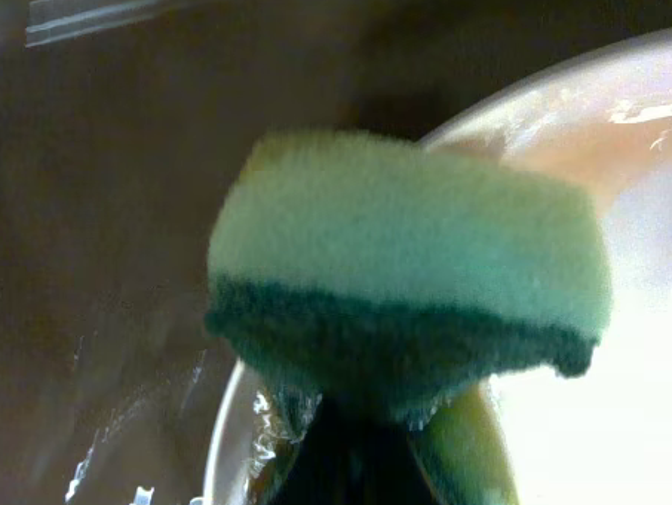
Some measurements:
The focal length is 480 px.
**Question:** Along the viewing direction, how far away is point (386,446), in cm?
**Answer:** approx. 7 centimetres

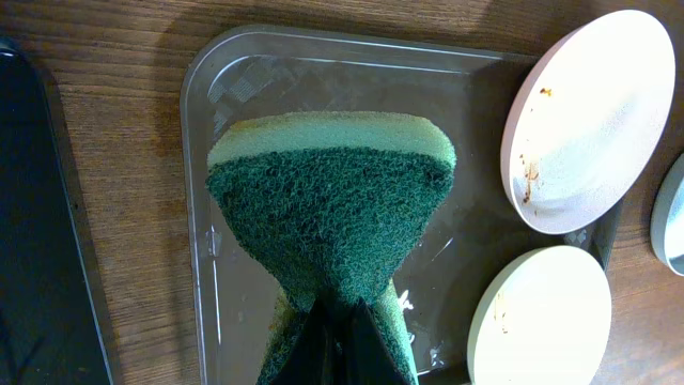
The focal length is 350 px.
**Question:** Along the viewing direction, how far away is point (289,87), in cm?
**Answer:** approx. 22 centimetres

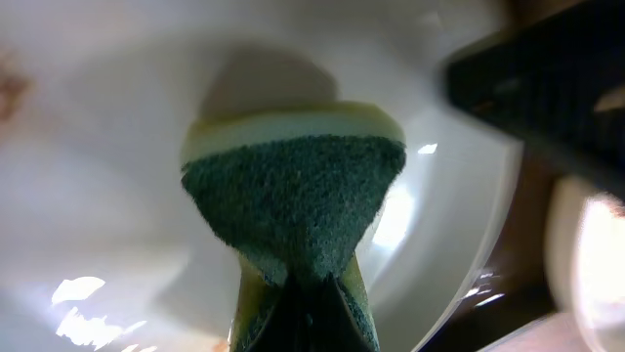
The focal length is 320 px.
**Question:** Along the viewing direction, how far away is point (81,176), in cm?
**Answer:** approx. 9 centimetres

